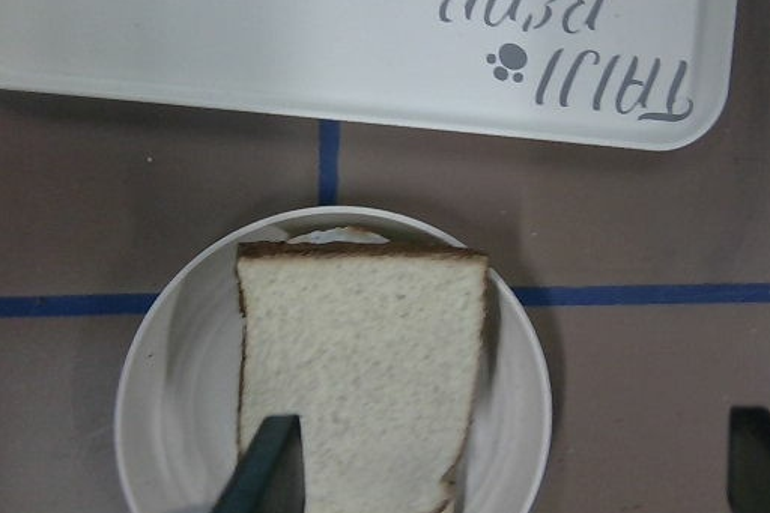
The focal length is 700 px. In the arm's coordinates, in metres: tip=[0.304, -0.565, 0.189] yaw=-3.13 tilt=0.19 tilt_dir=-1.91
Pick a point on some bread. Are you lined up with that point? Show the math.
Bread: pixel (363, 333)
Going straight down, the gripper lands at: (466, 328)
Error right in the picture ≈ -0.045 m
Error up in the picture ≈ 0.000 m
Picture right, in the arm's axes = (cos(yaw), sin(yaw)) = (cos(-3.13), sin(-3.13)) = (-1.000, -0.012)
Picture up, in the arm's axes = (-sin(yaw), cos(yaw)) = (0.012, -1.000)
Move = error right * picture right + error up * picture up = -0.045 * (-1.000, -0.012) + 0.000 * (0.012, -1.000) = (0.045, 0.001) m
Goal = tip + move = (0.304, -0.565) + (0.045, 0.001) = (0.349, -0.564) m
Distance to move = sqrt(0.045^2 + 0.001^2) = 0.045 m
Lined up (within 0.02 m)? 0.045 >= 0.02, so no
